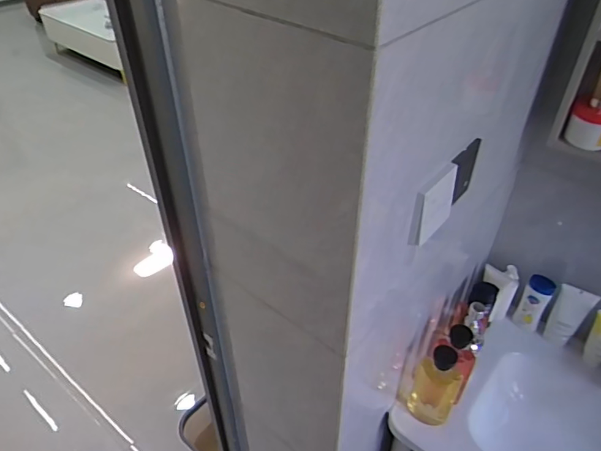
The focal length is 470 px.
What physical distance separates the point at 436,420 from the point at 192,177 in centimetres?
72.6

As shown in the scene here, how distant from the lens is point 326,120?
16.91 inches

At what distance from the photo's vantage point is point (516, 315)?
1.21 meters

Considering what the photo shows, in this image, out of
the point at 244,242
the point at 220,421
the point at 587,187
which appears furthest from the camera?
the point at 220,421

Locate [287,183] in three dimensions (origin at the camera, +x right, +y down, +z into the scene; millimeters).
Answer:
(-15, -46, 518)

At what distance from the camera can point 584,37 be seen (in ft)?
2.46

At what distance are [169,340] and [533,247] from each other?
208.9 cm

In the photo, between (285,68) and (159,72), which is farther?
(159,72)

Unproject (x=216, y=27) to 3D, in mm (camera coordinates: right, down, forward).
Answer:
(-82, -194, 463)

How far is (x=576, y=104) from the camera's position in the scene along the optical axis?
81.4 cm

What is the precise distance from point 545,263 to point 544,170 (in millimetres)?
267

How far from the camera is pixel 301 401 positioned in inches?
33.08

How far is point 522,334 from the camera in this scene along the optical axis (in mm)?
1208

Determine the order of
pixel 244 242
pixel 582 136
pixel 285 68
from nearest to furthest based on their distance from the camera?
1. pixel 285 68
2. pixel 244 242
3. pixel 582 136

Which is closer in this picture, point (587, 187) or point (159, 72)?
point (159, 72)

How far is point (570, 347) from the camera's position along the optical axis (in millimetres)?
1177

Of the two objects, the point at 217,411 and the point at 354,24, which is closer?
the point at 354,24

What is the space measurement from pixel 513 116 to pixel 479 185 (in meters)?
0.13

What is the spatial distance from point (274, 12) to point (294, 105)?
0.272ft

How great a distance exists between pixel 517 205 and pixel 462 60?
723 mm

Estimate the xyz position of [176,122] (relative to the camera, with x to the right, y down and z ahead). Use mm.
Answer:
(-154, -128, 591)

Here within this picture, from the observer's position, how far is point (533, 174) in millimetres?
1056

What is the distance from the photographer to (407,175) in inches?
20.54
